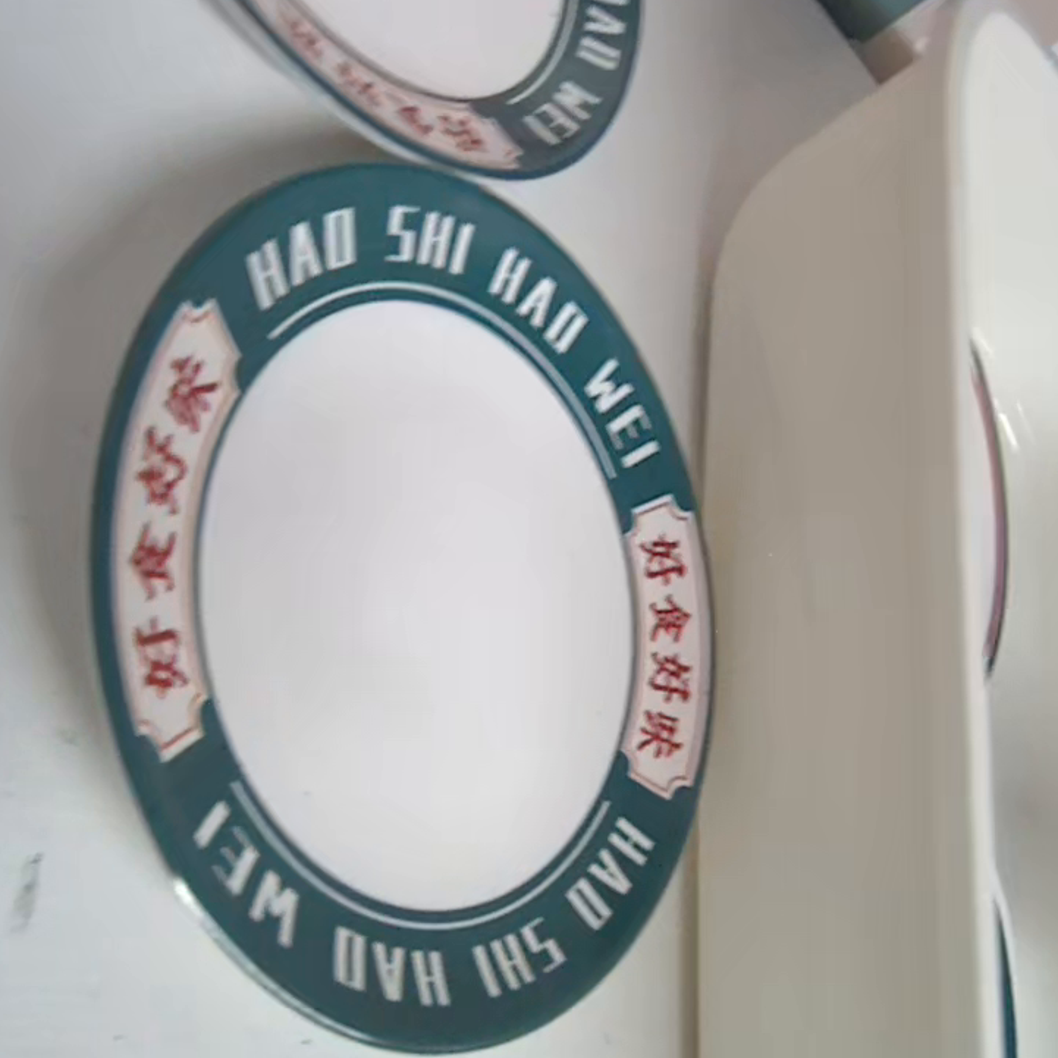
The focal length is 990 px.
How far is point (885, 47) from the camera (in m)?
0.459
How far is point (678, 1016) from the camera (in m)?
0.280
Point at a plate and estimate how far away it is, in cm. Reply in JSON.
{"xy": [405, 586], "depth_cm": 22.7}
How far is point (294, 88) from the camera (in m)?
0.220
